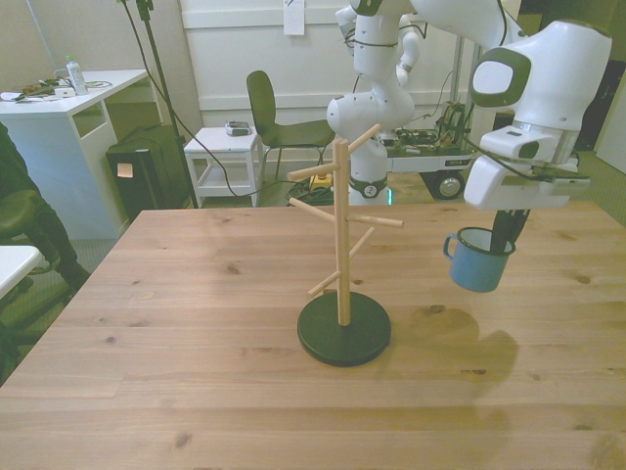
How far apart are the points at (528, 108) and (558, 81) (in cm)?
4.6
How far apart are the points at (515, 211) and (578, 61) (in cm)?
21.4
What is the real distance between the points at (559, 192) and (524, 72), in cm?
19.9
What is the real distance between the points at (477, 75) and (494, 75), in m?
0.033
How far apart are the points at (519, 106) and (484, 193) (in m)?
0.137
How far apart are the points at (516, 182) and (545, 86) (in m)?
0.131
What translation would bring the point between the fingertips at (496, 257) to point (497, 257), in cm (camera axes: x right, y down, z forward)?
-0.4, -0.1, -1.3
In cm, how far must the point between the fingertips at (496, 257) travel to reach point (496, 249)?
2.1
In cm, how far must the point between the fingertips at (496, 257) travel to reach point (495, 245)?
2.6
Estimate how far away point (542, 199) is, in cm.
58.9
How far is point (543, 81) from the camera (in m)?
0.505
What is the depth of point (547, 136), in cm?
51.5
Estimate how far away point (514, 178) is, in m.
0.550
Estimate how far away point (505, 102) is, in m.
0.551
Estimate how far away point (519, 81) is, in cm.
52.8
